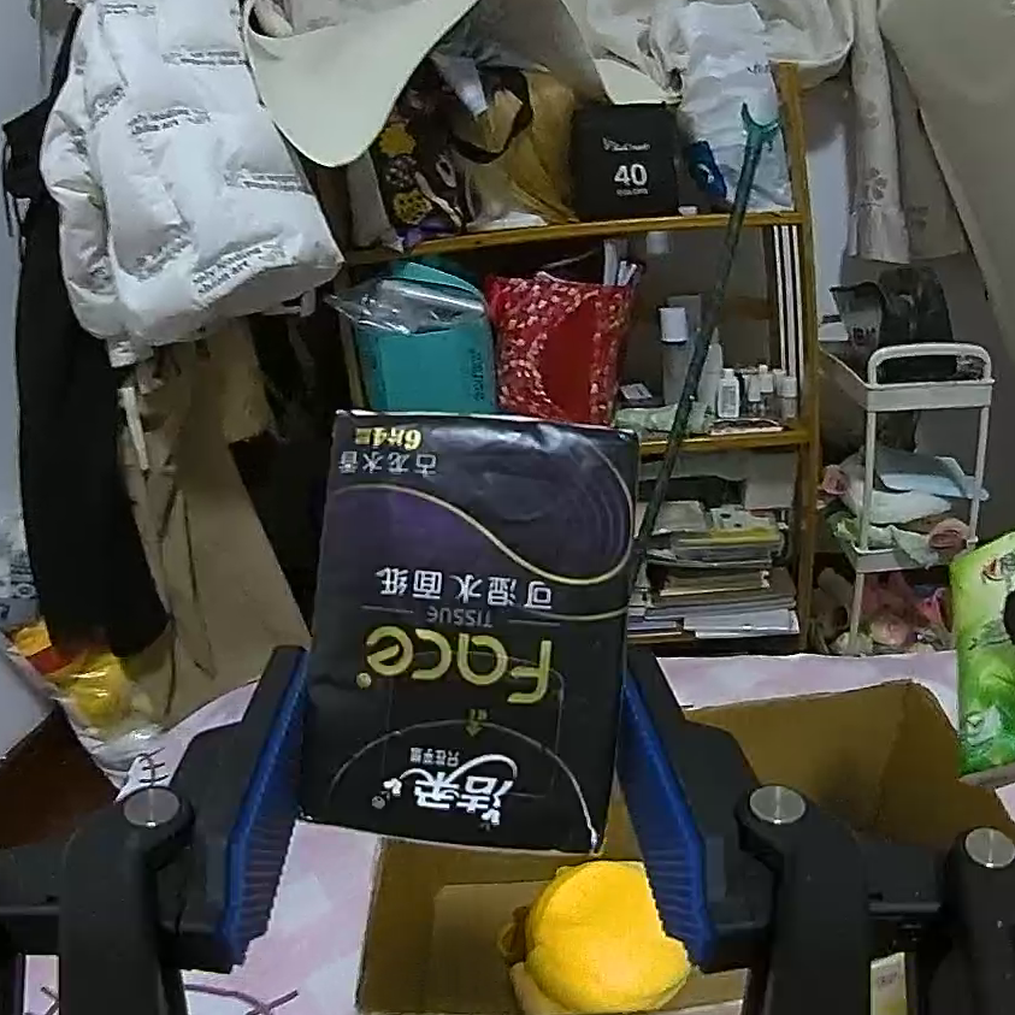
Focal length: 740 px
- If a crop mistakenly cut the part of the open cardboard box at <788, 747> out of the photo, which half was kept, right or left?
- left
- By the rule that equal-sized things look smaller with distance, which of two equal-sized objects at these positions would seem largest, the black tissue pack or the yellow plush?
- the black tissue pack
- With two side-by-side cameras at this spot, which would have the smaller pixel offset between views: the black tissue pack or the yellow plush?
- the yellow plush
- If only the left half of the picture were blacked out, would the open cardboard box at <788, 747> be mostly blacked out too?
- no
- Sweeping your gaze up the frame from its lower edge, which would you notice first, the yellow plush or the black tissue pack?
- the yellow plush
